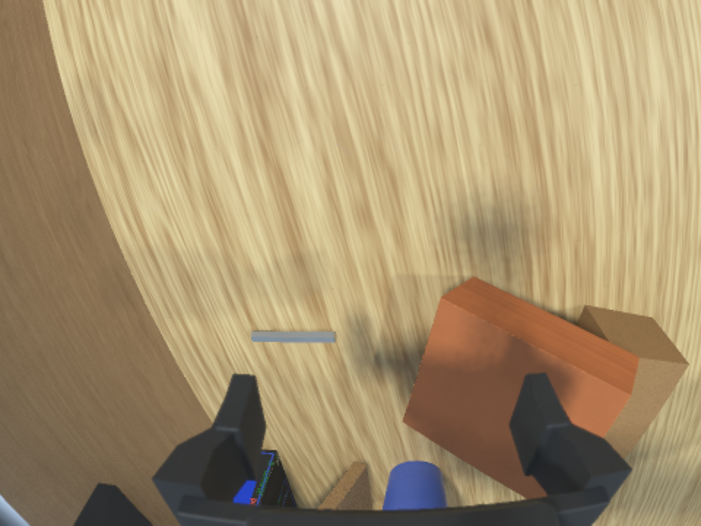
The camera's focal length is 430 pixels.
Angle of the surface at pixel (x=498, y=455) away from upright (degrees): 56
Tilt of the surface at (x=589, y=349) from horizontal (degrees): 90
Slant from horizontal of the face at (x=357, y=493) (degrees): 66
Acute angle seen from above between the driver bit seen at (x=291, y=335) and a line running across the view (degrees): 5
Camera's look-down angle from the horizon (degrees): 64
